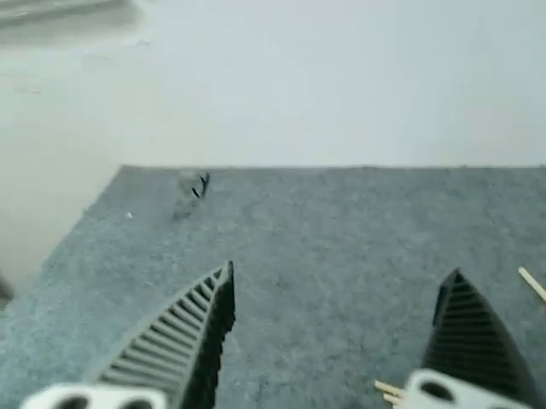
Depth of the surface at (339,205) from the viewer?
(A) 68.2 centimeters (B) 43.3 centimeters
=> (B) 43.3 centimeters
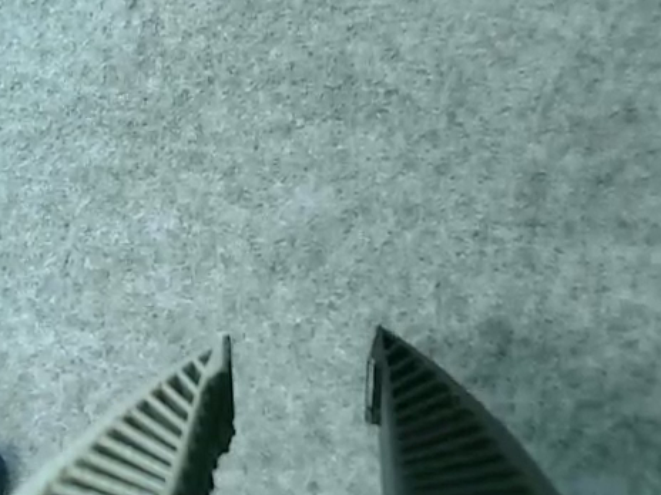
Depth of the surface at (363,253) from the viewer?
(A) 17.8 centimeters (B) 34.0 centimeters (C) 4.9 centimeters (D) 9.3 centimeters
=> (A) 17.8 centimeters
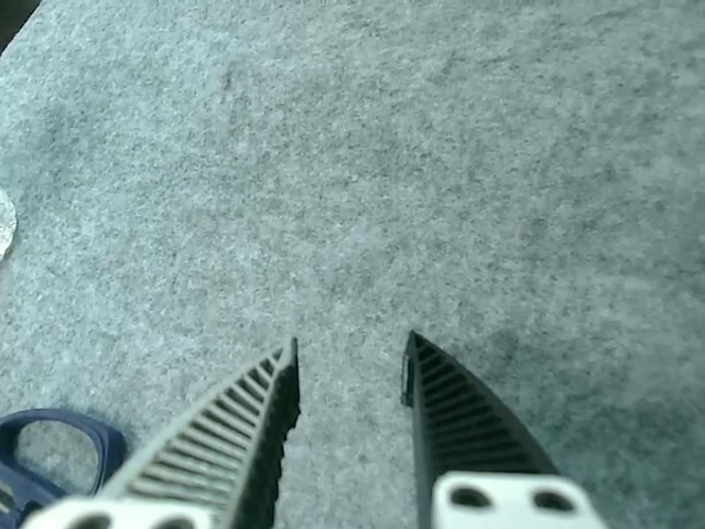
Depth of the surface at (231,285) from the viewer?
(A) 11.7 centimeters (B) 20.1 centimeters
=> (B) 20.1 centimeters
